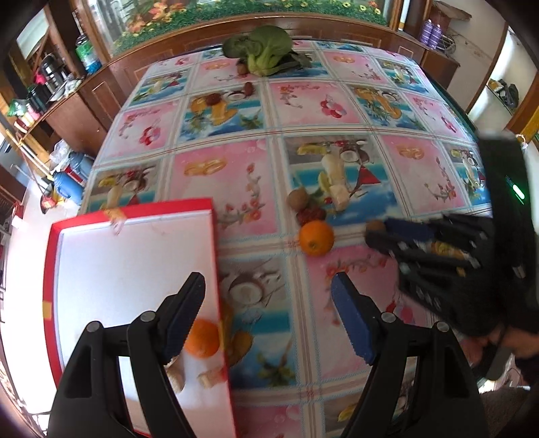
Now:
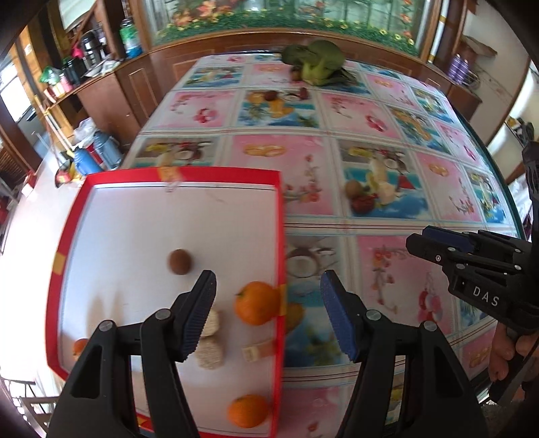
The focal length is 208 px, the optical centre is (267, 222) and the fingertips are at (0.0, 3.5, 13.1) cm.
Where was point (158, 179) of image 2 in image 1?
[108, 220]
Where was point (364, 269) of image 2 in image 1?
[315, 289]
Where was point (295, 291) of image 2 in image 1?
[243, 319]
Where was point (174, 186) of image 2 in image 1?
[120, 227]
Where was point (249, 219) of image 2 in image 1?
[190, 251]
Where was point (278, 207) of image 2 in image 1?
[213, 236]
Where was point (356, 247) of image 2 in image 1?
[305, 267]
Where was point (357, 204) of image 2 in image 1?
[303, 216]
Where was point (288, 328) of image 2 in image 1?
[239, 355]
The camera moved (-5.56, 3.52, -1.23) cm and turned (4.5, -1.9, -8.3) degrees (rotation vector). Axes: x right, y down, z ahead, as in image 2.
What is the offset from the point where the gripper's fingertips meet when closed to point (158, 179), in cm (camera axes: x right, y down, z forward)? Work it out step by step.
Match in image 1: (108, 220)
Lens distortion: too large to triangulate
Depth ≈ 21.0 cm
Right of the camera ≈ -12.4 cm
Down from the camera ≈ -4.9 cm
From the fingertips = (right, down, depth) - fingertips = (-12.4, -4.9, 21.0) - (0.0, 3.5, 13.1) = (-12.4, -8.4, 7.9) cm
Is that point where the fingertips would close? no
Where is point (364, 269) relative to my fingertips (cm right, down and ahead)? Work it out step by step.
Match in image 1: (315, 289)
Lens distortion: too large to triangulate
Depth ≈ 18.3 cm
Right of the camera ≈ 9.5 cm
Down from the camera ≈ 4.6 cm
From the fingertips = (right, down, depth) - fingertips = (9.5, 4.6, 18.3) - (0.0, 3.5, 13.1) = (9.5, 1.1, 5.2) cm
Is that point where the fingertips would close? no
